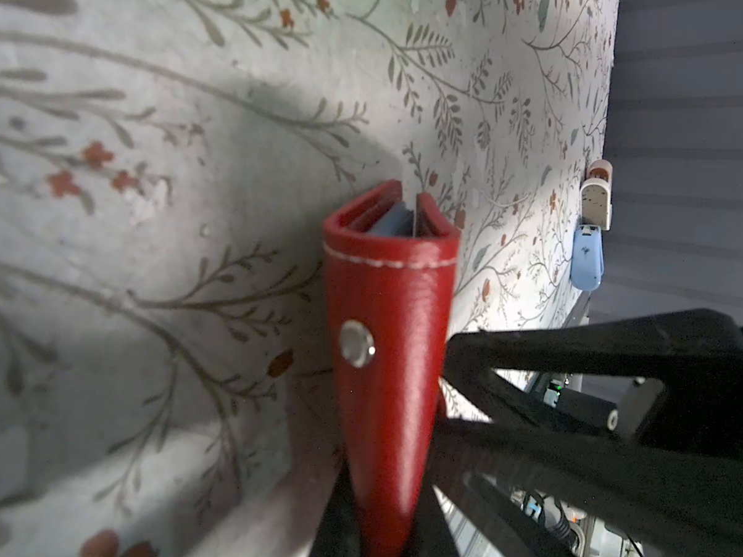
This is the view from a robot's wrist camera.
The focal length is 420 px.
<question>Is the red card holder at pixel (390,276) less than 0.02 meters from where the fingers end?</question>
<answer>no</answer>
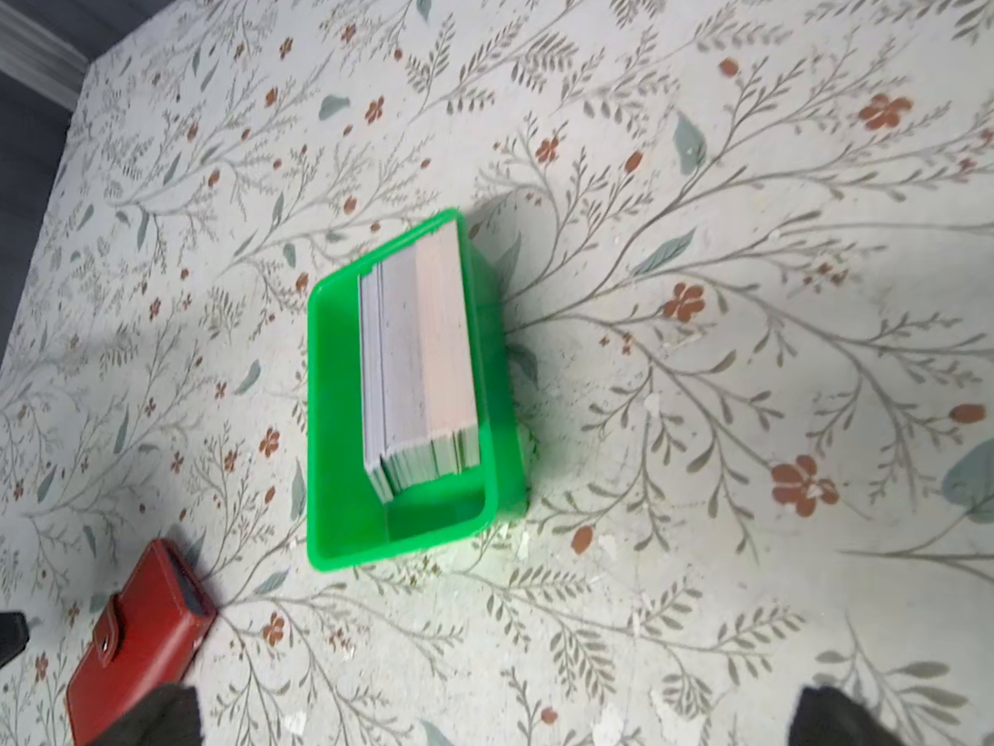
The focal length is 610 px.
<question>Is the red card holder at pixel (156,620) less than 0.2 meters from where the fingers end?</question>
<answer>no</answer>
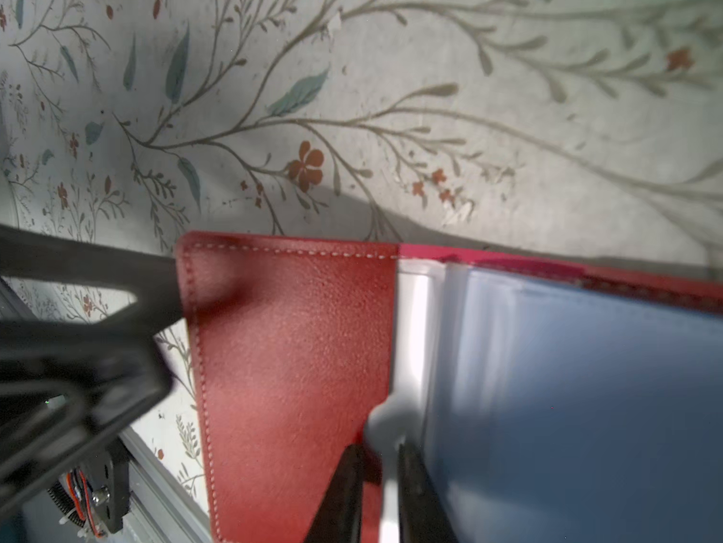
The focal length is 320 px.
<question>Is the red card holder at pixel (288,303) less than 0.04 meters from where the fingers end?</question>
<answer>no</answer>
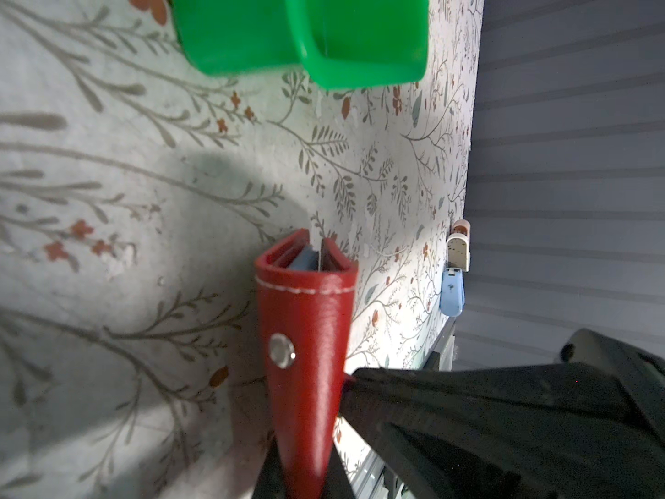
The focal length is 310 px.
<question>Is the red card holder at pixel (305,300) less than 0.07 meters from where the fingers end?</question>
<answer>yes</answer>
